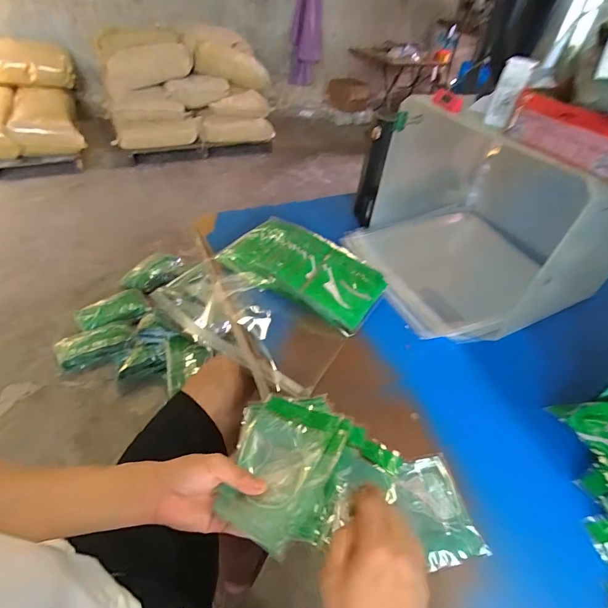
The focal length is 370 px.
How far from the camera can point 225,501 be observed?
0.40m

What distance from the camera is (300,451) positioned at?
41.8cm

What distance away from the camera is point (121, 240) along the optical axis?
6.724 feet

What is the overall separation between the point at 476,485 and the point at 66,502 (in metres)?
0.47

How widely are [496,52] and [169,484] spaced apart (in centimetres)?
70.7

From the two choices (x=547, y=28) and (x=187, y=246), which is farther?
(x=187, y=246)

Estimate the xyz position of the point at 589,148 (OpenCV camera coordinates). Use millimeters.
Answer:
(327, -178, 423)

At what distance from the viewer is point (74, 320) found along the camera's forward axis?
4.958 feet

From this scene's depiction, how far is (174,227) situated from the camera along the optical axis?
2107 mm

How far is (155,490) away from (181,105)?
254.2cm

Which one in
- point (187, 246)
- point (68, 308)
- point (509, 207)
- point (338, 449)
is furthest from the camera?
point (187, 246)

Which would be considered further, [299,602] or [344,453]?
[299,602]

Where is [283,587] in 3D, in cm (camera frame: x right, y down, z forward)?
(-4.9, 69.5, 90.4)

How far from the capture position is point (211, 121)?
2.46m

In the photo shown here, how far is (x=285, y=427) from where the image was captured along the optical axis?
1.481 ft

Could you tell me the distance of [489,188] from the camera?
0.85m

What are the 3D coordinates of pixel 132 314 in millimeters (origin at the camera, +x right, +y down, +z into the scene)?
(-710, 42, 1531)

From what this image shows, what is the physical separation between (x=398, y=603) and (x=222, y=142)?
8.981 ft

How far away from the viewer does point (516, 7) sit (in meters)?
0.49

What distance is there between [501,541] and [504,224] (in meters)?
0.67

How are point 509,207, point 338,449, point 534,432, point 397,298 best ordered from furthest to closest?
point 509,207
point 397,298
point 534,432
point 338,449

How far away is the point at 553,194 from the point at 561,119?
378 mm
